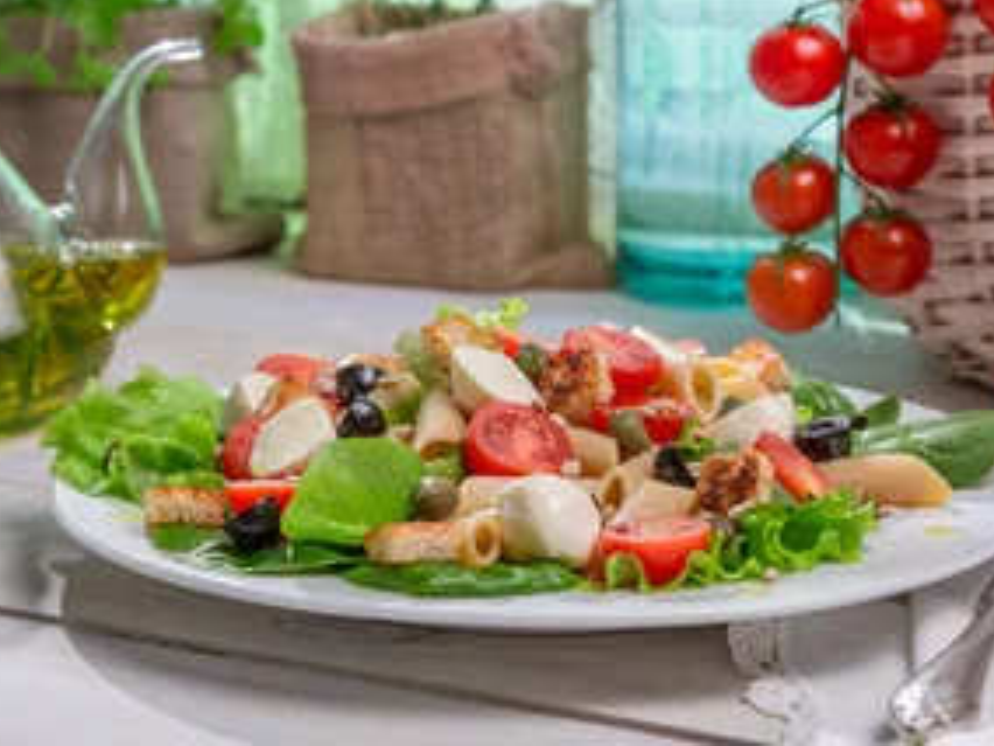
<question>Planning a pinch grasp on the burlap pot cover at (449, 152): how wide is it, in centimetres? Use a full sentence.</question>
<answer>The burlap pot cover at (449, 152) measures 10.9 cm across.</answer>
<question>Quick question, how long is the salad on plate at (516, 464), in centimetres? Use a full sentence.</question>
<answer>From one end to the other, the salad on plate at (516, 464) is roughly 25.5 cm.</answer>
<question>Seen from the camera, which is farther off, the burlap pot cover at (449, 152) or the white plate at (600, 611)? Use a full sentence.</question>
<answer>Ranking the burlap pot cover at (449, 152) and the white plate at (600, 611) by depth, the farther comes out as the burlap pot cover.</answer>
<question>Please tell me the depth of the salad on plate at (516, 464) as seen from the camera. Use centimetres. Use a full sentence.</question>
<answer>Seen from the camera, the salad on plate at (516, 464) lies at a depth of 97.2 cm.</answer>
